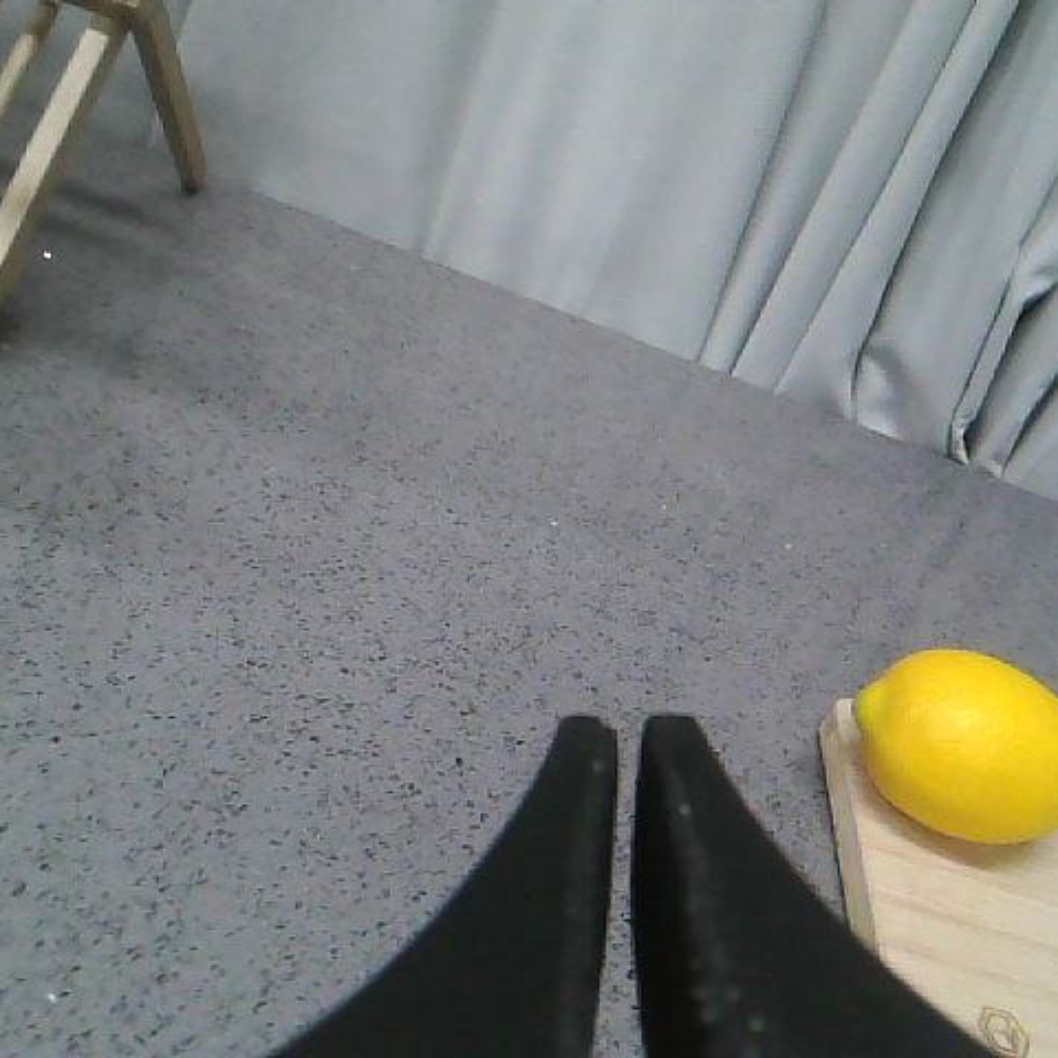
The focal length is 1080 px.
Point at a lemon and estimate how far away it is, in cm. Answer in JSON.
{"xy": [977, 746], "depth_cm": 37.0}
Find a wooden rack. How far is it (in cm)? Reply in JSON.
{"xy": [16, 203], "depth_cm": 43.7}
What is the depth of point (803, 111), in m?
0.675
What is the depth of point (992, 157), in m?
0.658
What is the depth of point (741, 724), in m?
0.441
